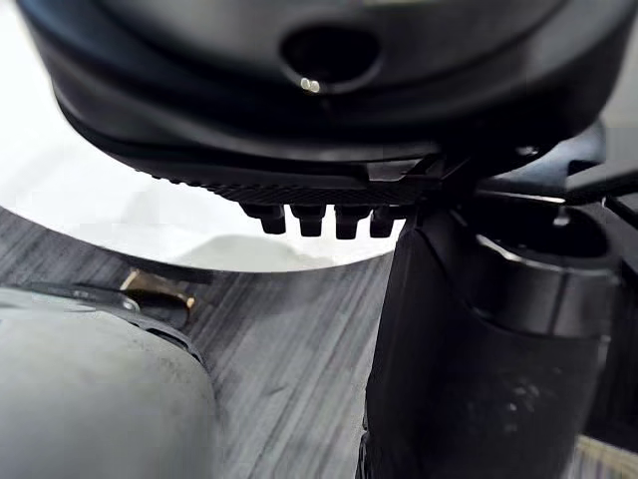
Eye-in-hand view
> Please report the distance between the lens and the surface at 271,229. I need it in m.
0.135
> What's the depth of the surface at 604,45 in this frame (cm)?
3.5
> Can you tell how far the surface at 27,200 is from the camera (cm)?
21.6
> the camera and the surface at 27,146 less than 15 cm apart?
Nope
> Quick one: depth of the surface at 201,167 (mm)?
62
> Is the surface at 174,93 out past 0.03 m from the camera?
Yep
